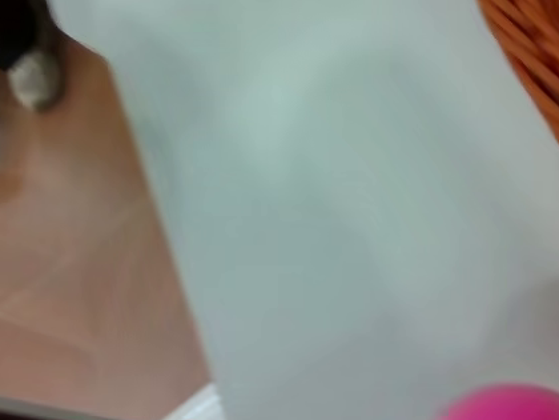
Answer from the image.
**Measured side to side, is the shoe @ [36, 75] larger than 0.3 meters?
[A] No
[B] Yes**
A

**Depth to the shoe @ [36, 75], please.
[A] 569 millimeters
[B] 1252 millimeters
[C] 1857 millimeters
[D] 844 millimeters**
C

